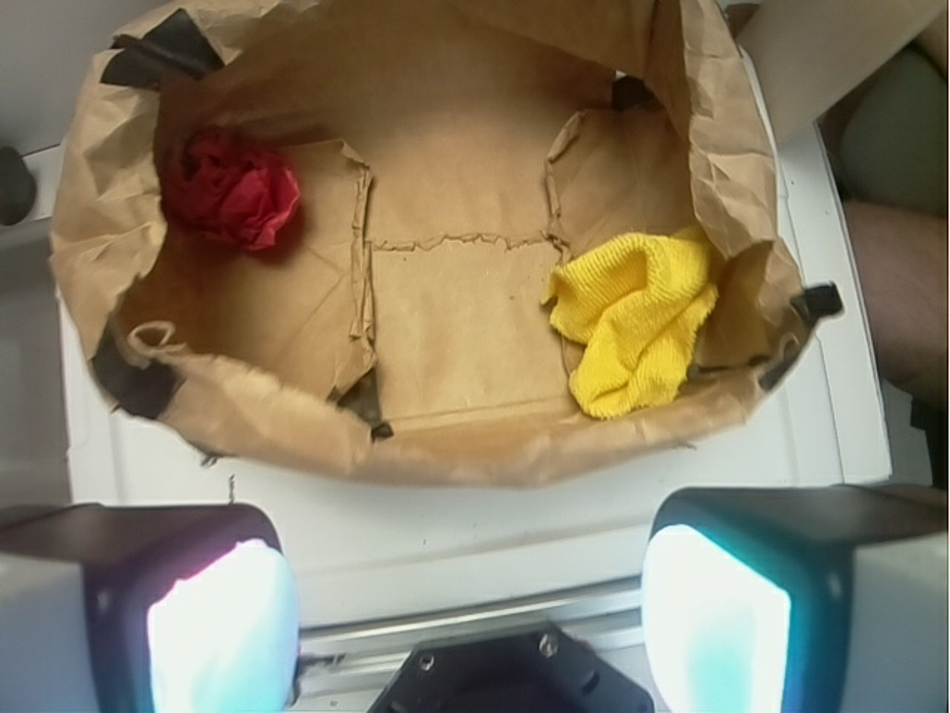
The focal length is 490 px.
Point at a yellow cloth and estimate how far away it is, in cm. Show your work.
Position in the image: (639, 318)
Edges: (569, 341), (717, 297)
Size in the image = √((717 - 569)² + (341 - 297)²) = 154 px
Real size ≈ 6.9 cm
Distance = focal length · real size / size in the image = 490 · 6.9 / 154 = 22.0 cm
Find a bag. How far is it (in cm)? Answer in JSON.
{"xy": [447, 450], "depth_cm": 12.3}
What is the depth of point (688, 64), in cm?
16.4
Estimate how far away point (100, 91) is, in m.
0.150
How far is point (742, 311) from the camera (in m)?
0.180
